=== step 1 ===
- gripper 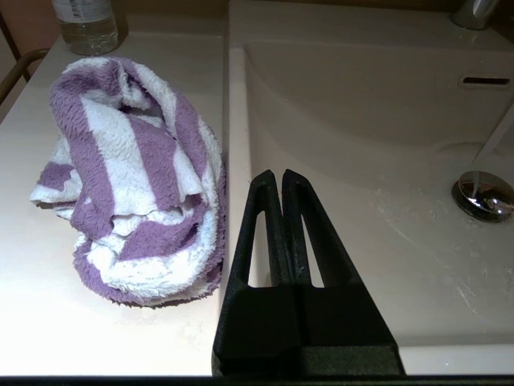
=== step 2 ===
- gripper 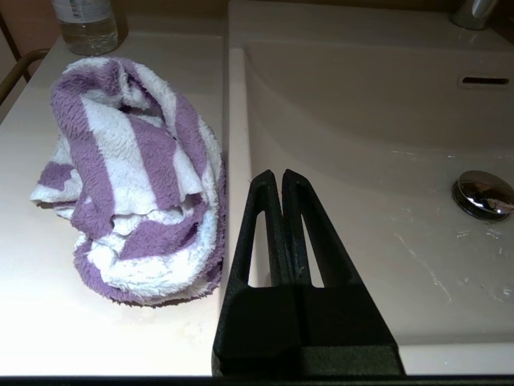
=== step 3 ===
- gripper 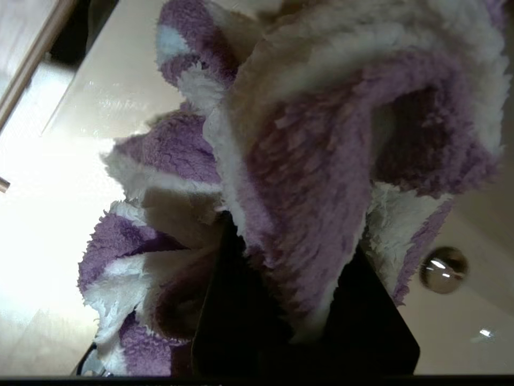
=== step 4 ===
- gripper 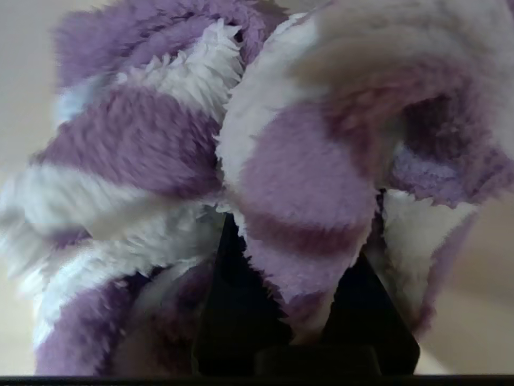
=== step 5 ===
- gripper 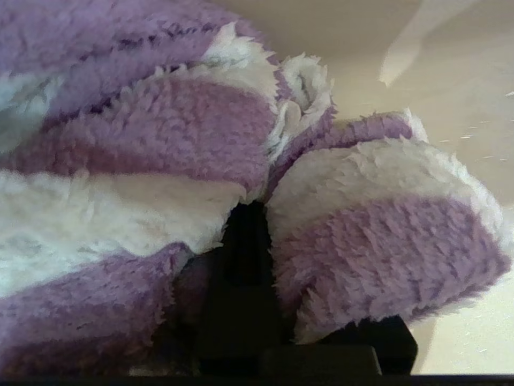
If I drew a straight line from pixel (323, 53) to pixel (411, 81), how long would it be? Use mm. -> 39
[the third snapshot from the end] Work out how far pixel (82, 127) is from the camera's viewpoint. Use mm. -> 324
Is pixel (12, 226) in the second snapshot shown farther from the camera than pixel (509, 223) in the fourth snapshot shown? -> Yes.
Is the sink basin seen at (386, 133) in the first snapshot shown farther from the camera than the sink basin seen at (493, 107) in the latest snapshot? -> Yes.
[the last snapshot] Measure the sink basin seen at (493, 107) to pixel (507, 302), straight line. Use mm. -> 92
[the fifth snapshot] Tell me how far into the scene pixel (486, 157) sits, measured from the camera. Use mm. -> 154
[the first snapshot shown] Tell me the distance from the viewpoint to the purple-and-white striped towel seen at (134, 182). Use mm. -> 219
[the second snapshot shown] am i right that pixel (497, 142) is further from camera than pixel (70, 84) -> Yes.
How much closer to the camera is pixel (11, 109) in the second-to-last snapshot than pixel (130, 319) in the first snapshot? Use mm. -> 100
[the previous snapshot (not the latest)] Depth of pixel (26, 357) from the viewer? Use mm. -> 135
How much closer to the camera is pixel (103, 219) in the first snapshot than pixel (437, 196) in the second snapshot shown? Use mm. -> 159
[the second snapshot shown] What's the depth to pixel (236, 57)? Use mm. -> 317
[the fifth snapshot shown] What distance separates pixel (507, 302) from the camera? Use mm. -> 166
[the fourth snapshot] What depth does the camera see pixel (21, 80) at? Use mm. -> 116
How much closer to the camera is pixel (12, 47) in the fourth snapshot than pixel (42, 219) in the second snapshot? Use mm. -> 149
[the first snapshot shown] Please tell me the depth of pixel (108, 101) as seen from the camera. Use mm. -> 248
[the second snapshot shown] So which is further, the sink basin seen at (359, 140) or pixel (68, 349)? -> sink basin seen at (359, 140)
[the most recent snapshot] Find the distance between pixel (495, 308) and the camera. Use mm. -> 166
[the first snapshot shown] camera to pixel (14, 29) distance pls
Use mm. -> 526
